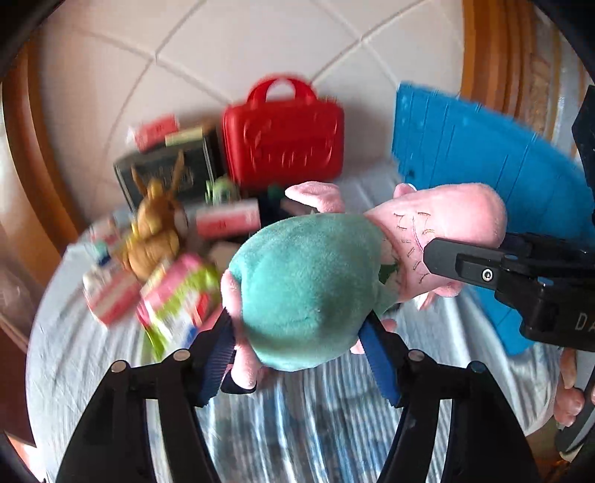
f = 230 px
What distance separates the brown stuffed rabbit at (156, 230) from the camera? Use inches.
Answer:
Roughly 12.7 inches.
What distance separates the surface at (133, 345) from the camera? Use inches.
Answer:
Roughly 10.9 inches.
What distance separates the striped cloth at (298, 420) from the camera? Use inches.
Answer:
Roughly 8.6 inches.
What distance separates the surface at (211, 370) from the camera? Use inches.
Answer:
Roughly 2.9 inches.
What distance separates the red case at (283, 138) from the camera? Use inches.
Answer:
Roughly 18.7 inches.
